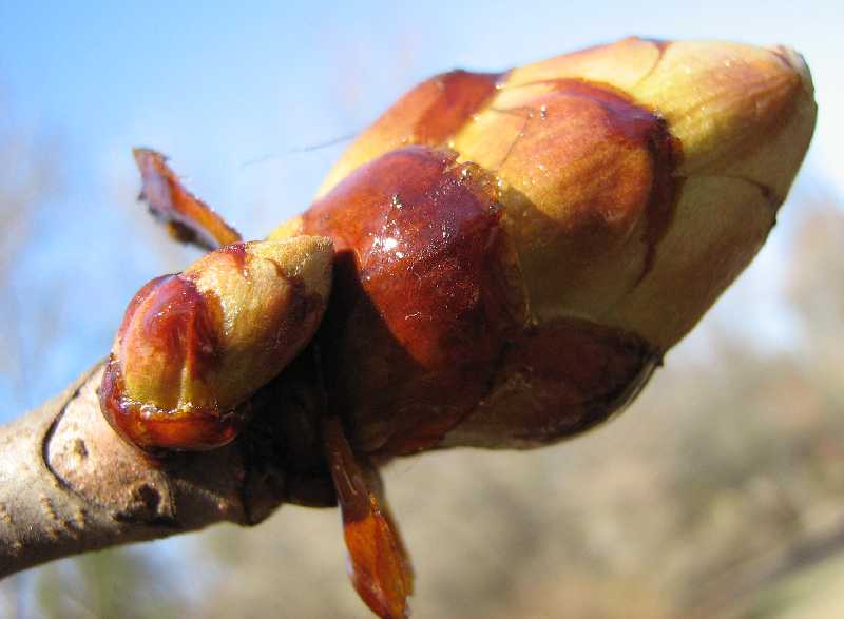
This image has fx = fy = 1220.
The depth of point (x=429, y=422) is 47 millimetres.
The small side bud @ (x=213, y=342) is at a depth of 42 millimetres.
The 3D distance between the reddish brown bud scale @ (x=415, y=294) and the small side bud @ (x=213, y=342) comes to 7 millimetres.
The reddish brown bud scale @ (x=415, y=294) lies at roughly 44 millimetres from the camera.
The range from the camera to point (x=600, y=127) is 45 millimetres.
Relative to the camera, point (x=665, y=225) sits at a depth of 45 millimetres.
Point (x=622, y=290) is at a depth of 45 millimetres.
